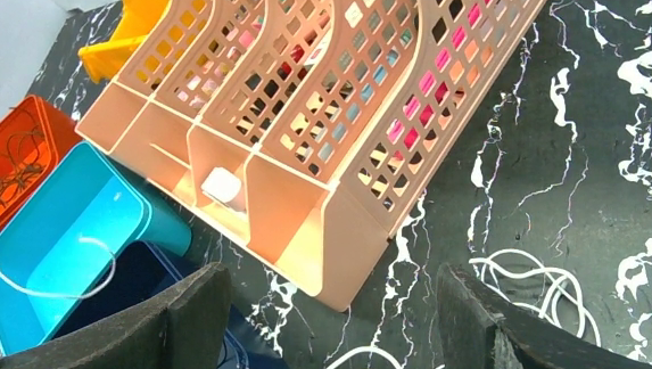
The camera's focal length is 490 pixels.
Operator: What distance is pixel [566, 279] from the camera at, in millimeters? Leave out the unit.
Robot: 294
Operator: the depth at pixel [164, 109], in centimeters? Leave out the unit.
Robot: 46.0
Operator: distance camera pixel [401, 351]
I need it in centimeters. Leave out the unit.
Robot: 32.6
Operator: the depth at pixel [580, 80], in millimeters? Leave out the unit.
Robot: 358
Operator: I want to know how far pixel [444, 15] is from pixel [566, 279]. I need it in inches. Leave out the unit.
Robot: 7.3
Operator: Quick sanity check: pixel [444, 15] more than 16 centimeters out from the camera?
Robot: yes
